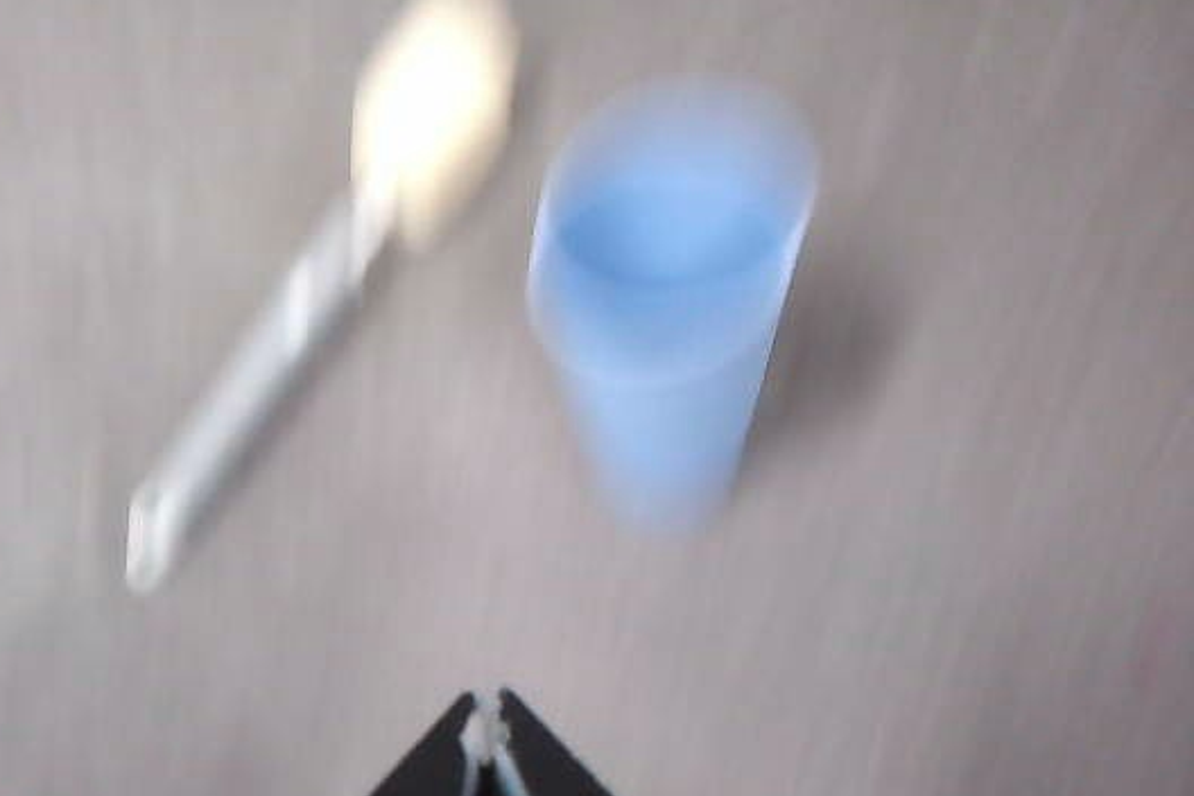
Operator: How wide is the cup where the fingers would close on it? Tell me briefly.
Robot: 8.0cm, roughly.
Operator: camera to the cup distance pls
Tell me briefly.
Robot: The depth is 35.4cm.
